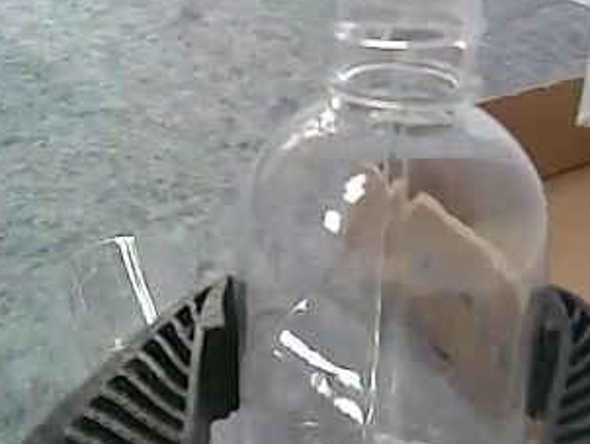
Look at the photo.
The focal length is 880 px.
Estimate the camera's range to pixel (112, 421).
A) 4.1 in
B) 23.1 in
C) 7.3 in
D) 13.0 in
A) 4.1 in
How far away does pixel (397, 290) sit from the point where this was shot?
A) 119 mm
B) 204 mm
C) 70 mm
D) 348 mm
A) 119 mm
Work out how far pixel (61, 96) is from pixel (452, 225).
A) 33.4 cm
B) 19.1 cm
A) 33.4 cm
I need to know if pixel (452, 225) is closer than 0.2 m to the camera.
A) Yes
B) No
A) Yes
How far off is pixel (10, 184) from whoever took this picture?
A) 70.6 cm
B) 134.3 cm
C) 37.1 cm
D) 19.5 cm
C) 37.1 cm
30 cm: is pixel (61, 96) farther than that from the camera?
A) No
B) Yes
B) Yes
